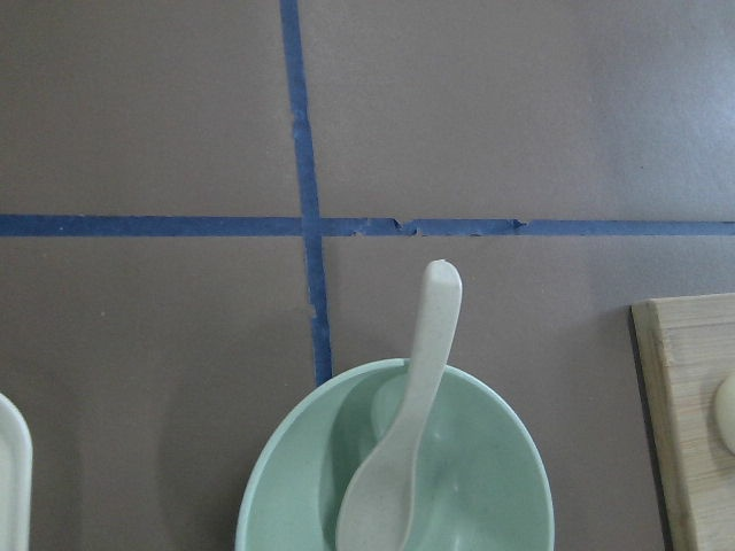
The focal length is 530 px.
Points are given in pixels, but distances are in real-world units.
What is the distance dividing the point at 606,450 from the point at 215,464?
0.224 m

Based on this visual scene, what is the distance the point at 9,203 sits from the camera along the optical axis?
23.2 centimetres

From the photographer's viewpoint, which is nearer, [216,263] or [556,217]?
[216,263]

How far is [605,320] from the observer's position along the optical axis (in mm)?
333

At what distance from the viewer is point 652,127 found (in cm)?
37.8

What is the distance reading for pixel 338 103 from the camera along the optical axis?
11.61 inches

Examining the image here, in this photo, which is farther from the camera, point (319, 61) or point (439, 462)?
point (319, 61)

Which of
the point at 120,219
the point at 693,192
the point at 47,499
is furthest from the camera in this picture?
the point at 693,192

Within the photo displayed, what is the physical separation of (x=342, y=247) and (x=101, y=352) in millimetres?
124

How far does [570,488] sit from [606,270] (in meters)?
0.135

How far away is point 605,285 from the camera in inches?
13.29

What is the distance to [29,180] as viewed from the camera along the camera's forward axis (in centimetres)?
23.6

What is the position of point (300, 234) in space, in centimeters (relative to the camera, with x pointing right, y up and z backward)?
(-3.5, 2.3, -27.4)

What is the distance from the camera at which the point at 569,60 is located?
361 millimetres

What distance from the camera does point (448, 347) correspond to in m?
0.218

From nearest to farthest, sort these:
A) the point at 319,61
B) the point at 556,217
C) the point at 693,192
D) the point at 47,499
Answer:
1. the point at 47,499
2. the point at 319,61
3. the point at 556,217
4. the point at 693,192

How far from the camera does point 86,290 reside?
236 millimetres

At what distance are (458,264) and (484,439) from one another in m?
0.100

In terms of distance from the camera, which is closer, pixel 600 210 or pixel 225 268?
pixel 225 268

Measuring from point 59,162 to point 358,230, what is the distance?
5.70 inches

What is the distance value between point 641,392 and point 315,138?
0.250 metres

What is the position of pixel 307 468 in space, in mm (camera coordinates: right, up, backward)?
(-27, -85, -237)

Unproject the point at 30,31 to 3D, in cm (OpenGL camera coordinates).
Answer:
(-15.7, 11.5, -24.7)
